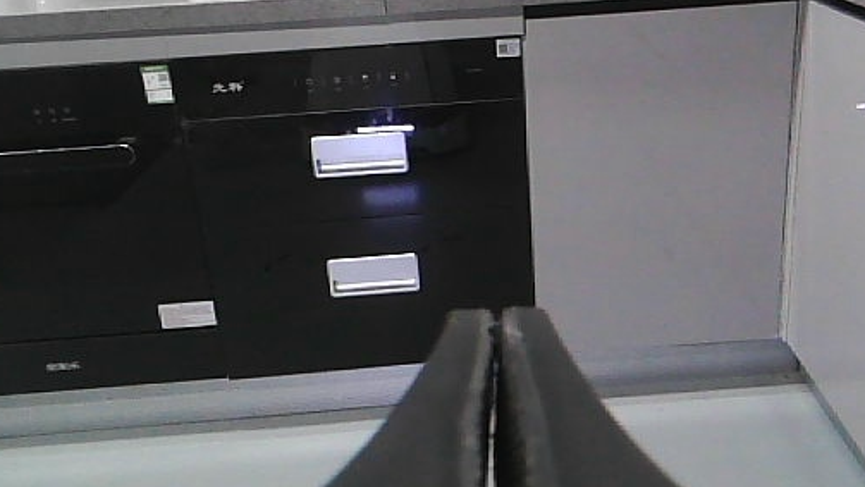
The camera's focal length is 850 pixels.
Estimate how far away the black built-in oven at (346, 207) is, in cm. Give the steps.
True size ≈ 57.1 cm
Edge pixels: (203, 218), (527, 195)
Size in pixels = sqrt((527 - 203)^2 + (218 - 195)^2) = 325 px
Depth = focal length * true size / size in pixels = 850 * 57.1 / 325 = 149.3 cm
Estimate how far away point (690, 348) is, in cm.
165.6
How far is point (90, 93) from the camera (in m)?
1.42
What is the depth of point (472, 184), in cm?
151.1
